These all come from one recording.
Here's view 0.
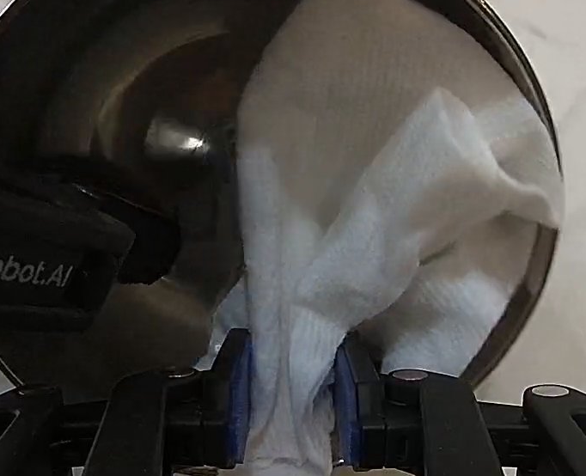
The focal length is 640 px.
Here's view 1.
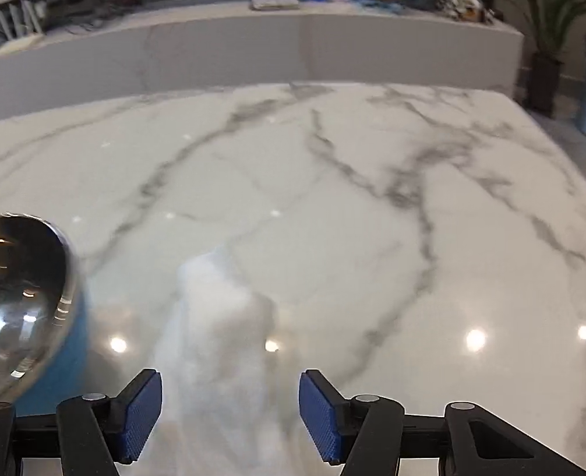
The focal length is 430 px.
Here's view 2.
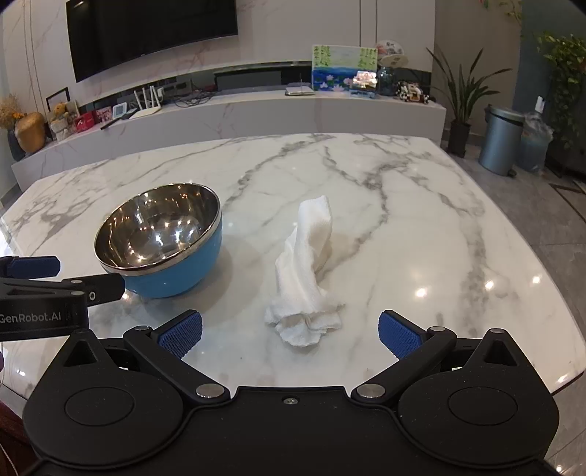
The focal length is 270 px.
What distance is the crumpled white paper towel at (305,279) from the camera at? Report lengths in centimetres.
23.8 centimeters
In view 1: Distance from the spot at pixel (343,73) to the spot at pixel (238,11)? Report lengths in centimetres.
40.6 centimeters
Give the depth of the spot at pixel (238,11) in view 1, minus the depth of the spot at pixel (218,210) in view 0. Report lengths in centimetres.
118.3 centimeters
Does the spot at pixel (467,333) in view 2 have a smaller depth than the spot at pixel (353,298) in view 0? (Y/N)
N
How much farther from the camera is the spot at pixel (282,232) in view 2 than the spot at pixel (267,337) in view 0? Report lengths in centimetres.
20.3 centimeters
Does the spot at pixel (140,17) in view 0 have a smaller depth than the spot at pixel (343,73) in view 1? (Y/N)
Y
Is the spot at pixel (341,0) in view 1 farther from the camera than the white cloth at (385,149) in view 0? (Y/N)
Y
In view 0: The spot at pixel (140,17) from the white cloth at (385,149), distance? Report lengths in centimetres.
5.1 centimeters
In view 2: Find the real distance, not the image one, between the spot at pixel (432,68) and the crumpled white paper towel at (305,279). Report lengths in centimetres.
187.0 centimeters
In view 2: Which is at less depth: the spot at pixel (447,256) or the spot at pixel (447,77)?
the spot at pixel (447,256)
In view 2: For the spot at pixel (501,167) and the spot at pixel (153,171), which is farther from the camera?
the spot at pixel (501,167)
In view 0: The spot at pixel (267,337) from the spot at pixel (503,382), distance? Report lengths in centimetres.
9.3 centimeters
